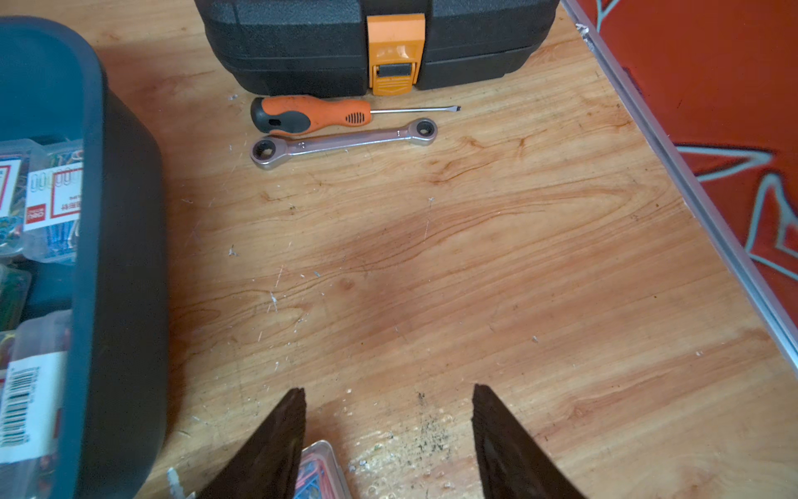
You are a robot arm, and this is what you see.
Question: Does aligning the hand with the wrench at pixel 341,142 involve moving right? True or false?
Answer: False.

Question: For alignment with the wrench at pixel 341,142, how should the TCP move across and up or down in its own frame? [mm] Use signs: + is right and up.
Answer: -39, 58

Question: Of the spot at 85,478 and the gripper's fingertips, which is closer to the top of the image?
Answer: The gripper's fingertips.

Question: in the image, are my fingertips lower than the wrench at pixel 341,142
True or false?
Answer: True.

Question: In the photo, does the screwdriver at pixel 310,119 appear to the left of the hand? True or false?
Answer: True.

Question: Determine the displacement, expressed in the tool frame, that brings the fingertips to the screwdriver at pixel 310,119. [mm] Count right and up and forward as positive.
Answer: -59, 73, 153

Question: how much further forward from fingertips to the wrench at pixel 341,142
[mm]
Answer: 157

